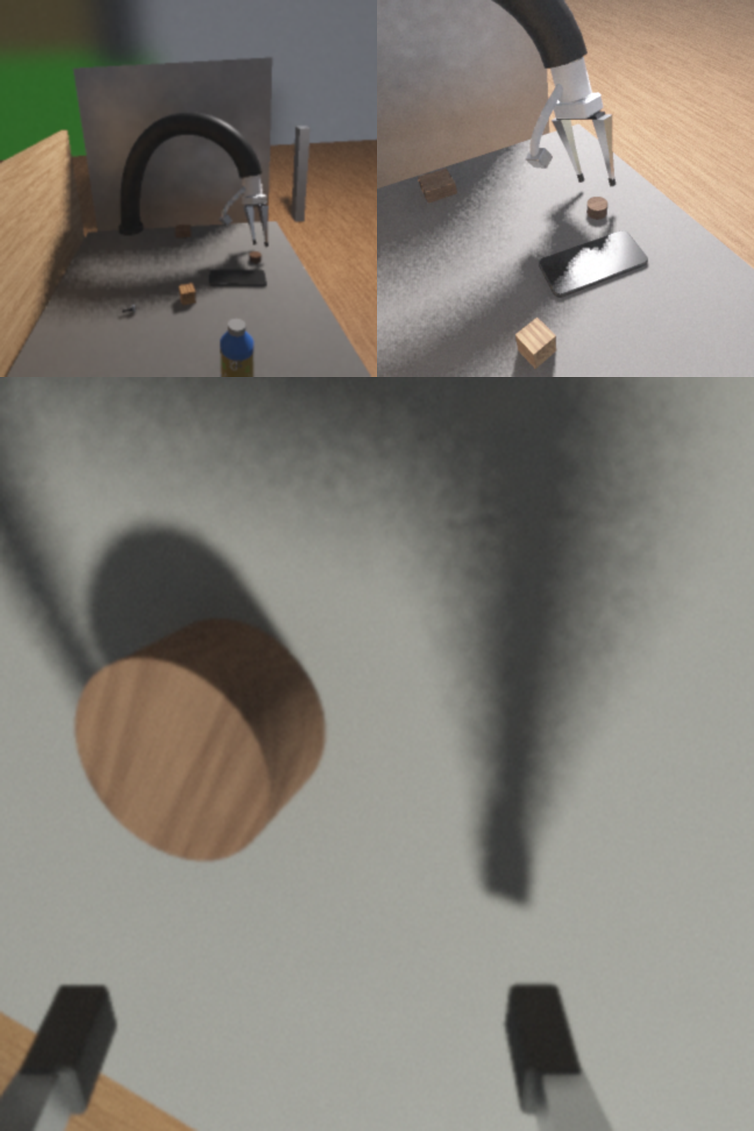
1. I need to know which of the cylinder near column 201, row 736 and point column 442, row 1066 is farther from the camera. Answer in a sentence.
The more distant is point column 442, row 1066.
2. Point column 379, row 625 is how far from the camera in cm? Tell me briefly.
11.4 cm or so.
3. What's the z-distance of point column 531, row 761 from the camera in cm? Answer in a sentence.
It's roughly 11.5 cm from the lens.
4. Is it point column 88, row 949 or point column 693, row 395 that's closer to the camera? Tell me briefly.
Looks like point column 693, row 395.
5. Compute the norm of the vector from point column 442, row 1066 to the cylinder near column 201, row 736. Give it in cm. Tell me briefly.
Best guess: 8.9 cm.
